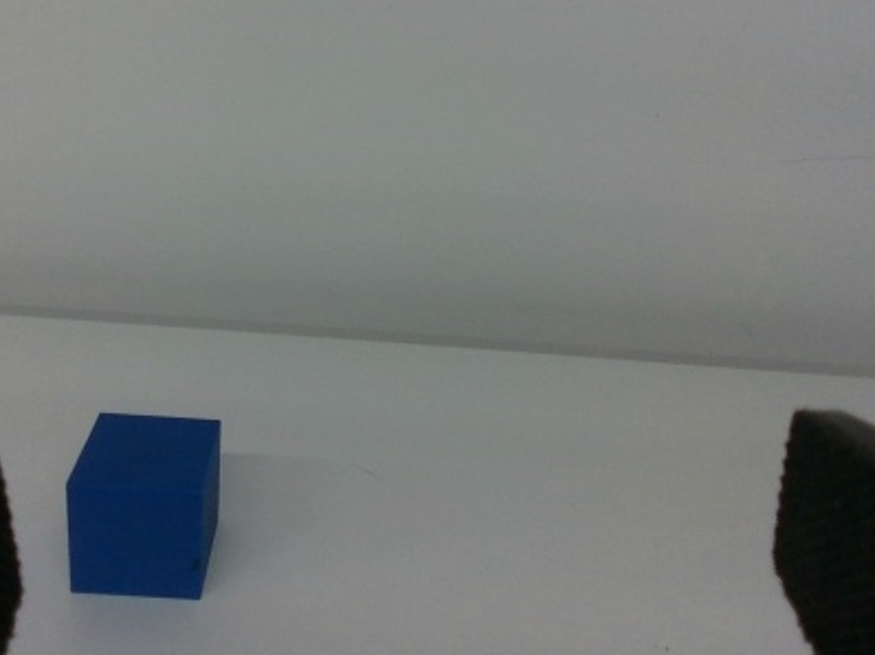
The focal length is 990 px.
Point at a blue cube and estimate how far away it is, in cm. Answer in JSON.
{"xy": [146, 504], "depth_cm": 36.9}
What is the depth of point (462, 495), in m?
0.468
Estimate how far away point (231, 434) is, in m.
0.500
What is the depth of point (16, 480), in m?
0.447
